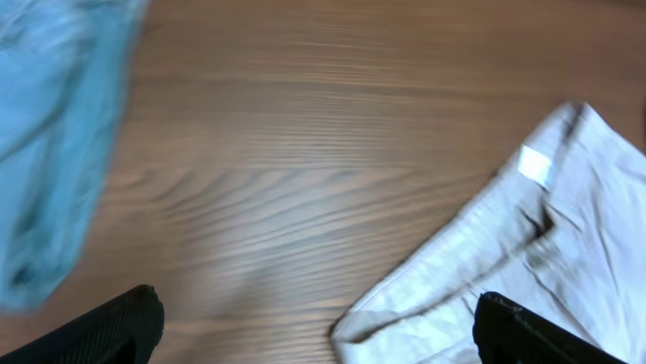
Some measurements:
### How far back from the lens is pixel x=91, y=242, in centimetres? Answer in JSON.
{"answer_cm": 26.7}

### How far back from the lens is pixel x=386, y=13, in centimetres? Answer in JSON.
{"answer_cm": 39.7}

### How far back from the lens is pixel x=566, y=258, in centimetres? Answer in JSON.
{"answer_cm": 39.1}

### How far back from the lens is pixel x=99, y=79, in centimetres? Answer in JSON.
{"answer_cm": 27.7}

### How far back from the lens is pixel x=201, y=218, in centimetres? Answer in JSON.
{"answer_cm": 29.4}

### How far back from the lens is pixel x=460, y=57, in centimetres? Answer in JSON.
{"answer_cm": 41.3}

